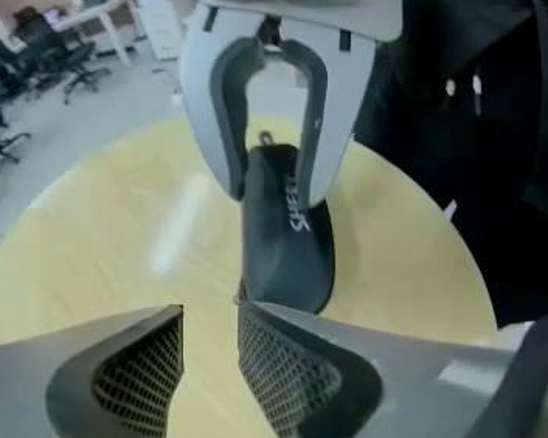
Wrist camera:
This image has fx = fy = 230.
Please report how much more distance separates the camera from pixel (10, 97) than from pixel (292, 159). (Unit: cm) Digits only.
174.7

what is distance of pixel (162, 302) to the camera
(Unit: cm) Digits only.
19.6

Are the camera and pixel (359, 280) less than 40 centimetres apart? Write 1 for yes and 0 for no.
1

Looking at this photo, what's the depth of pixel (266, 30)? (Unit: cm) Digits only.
10.0

